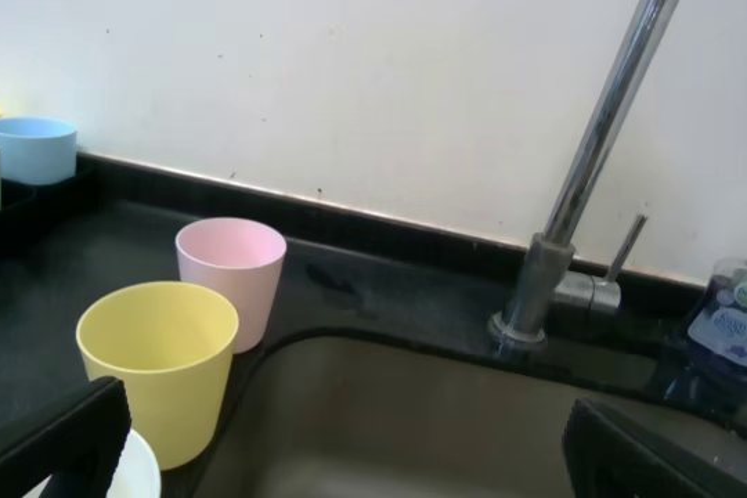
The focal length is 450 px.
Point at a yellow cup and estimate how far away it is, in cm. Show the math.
Pixel: (157, 331)
Endpoints: (120, 290), (217, 414)
Apparent span = √((217 − 120)² + (414 − 290)²) = 157 px
True span ≈ 8.8 cm
Depth = focal length × true span ÷ apparent span = 450 × 8.8 ÷ 157 = 25.2 cm
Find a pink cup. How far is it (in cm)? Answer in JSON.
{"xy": [230, 248], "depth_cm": 34.5}
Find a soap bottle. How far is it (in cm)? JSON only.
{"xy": [738, 327], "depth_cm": 43.0}
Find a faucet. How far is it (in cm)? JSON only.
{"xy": [549, 284], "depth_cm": 38.3}
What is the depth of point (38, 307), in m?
0.341
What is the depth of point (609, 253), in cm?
51.3
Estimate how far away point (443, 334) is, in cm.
39.9
